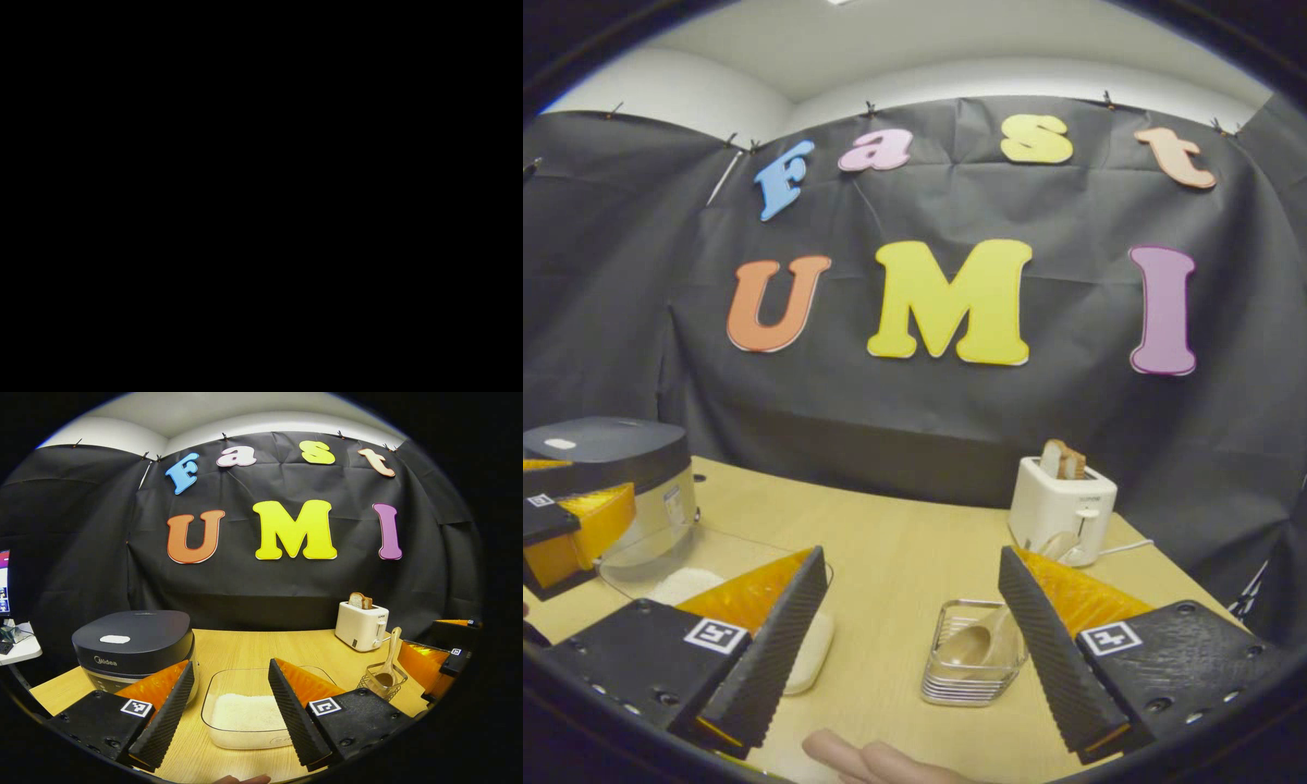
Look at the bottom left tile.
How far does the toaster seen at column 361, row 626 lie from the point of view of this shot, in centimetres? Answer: 46.6 centimetres
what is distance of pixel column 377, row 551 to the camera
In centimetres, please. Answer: 58.1 centimetres
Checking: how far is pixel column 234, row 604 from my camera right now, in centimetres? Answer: 72.3 centimetres
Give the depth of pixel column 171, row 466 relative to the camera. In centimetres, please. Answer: 74.0 centimetres
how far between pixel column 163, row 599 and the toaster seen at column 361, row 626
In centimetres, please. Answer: 88.1 centimetres
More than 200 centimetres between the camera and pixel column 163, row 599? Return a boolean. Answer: false
